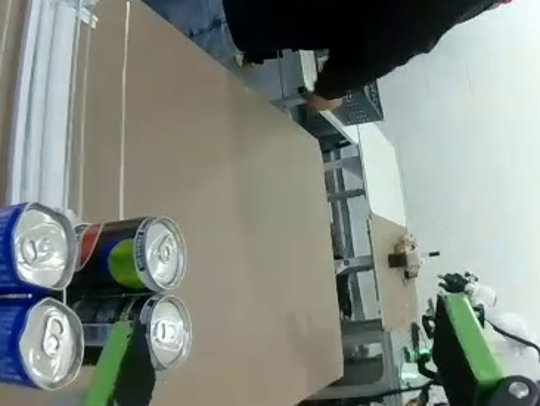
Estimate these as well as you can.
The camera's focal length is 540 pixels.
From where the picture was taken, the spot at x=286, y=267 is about 1.001 meters away.
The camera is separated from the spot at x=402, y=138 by 3.872 meters.
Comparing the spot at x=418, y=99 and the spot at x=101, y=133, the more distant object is the spot at x=418, y=99.
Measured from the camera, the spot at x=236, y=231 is 0.838 meters away.
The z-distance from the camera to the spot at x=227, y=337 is 0.761 meters.
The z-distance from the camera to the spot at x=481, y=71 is 3.652 meters.
